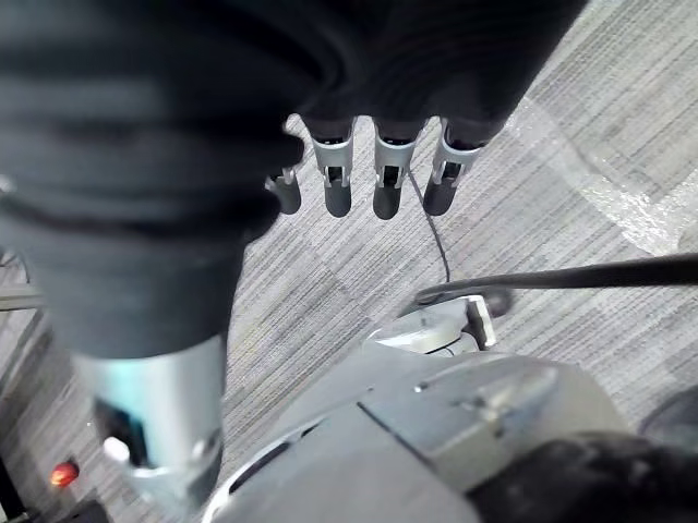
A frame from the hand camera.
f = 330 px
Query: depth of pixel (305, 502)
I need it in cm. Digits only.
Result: 10.1
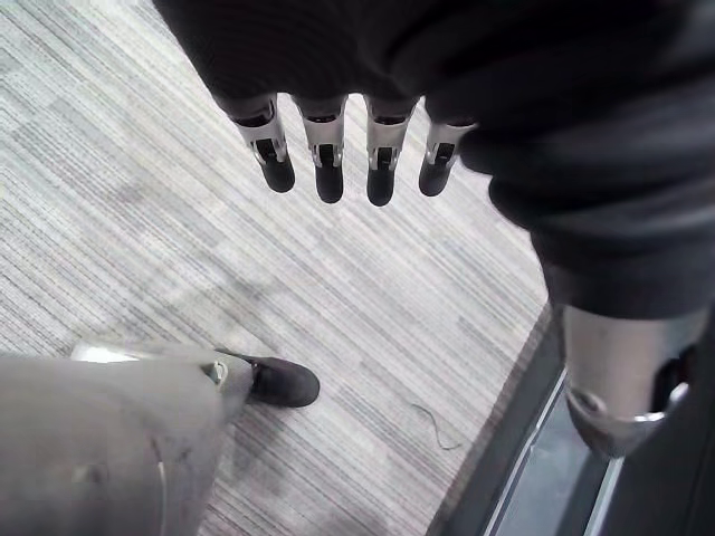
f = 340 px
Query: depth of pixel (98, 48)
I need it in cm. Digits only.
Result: 54.0
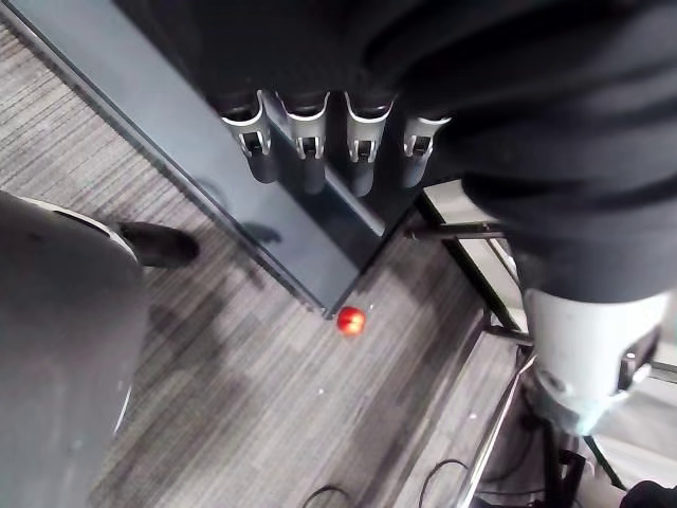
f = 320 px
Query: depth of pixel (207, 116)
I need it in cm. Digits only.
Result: 44.8
